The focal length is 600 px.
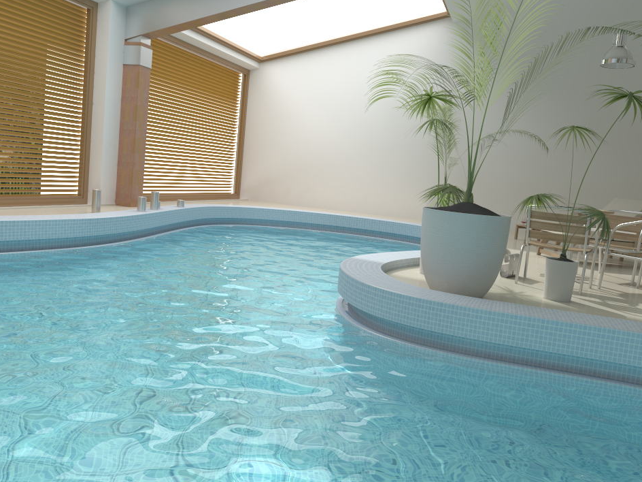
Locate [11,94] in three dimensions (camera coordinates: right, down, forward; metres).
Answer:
(-4.09, -1.93, 7.91)

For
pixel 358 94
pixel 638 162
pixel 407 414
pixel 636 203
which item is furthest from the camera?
pixel 358 94

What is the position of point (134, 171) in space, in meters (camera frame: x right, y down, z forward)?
(-2.93, -1.09, 9.42)

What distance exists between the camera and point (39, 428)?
2362 mm

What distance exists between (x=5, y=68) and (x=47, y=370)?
6282 mm

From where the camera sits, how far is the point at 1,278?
15.9ft

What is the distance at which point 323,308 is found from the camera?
4.91 m

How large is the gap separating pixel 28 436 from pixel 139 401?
1.71ft

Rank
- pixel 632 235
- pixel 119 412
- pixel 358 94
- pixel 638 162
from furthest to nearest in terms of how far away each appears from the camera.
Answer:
pixel 358 94
pixel 638 162
pixel 632 235
pixel 119 412

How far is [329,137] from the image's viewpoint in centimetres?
1350

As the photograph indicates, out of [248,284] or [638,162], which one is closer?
[248,284]

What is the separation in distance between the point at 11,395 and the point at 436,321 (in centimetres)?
250

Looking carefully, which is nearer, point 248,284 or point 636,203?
point 248,284

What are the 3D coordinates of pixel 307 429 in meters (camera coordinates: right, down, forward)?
(-0.06, 0.81, 2.60)

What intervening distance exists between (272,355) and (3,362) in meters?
1.42

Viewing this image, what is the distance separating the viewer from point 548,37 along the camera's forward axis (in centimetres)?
1194

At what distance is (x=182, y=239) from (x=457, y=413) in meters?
5.88

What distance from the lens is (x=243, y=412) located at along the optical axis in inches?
107

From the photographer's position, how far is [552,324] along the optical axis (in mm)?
3732

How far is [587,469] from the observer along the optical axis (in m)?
2.49

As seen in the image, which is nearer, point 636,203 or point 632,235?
point 632,235

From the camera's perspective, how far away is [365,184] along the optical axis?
13336 mm

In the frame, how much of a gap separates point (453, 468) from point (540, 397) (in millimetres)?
1140
